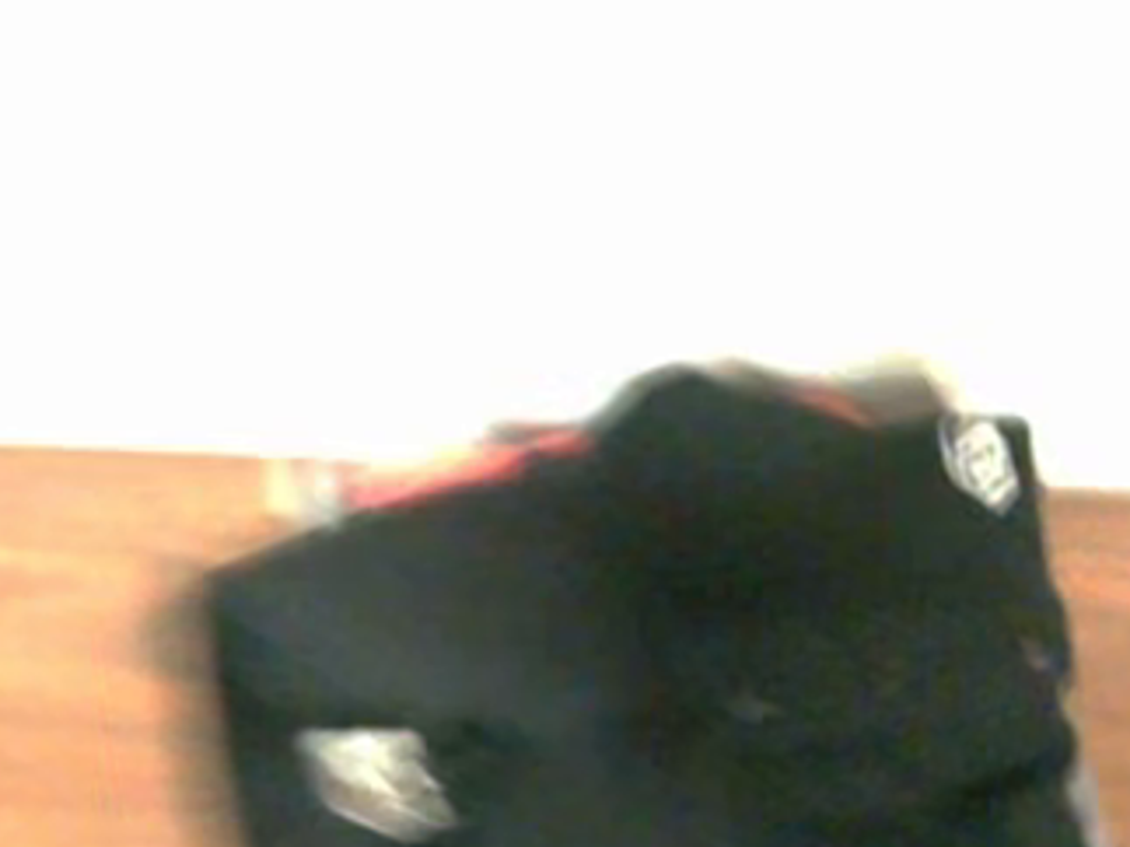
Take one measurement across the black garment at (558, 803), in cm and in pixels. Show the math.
True span ≈ 23.0 cm
Opposite edges: (251, 846), (1068, 733)
Span in pixels = sqrt((1068 - 251)^2 + (846 - 733)^2) = 825 px
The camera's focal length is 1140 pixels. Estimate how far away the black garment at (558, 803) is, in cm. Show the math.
Depth = focal length * true span / span in pixels = 1140 * 23.0 / 825 = 31.8 cm
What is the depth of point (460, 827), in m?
0.301
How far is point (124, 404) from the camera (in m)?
0.470
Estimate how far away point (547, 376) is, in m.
0.446
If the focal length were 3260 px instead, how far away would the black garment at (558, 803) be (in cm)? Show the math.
Depth = focal length * true span / span in pixels = 3260 * 23.0 / 825 = 90.9 cm
